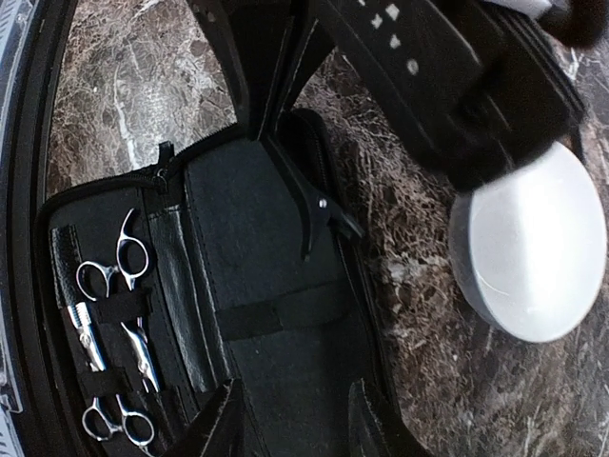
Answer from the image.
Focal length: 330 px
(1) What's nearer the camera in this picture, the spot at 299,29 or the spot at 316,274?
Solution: spot at 299,29
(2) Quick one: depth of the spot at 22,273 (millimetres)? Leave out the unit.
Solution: 188
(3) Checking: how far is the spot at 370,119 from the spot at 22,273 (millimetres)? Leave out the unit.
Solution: 284
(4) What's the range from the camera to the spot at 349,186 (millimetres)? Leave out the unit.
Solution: 206
